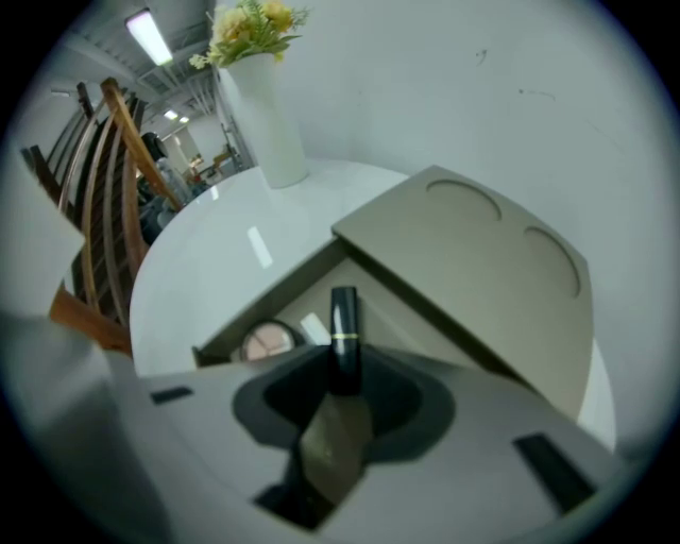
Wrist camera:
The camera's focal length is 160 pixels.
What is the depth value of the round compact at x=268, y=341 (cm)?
11.2 centimetres
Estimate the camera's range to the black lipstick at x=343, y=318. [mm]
118 millimetres
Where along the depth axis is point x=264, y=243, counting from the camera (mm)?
199 millimetres
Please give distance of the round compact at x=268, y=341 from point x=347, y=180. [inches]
10.8 inches
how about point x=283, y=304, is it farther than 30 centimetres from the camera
nope
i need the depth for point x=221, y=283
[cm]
17.1 centimetres
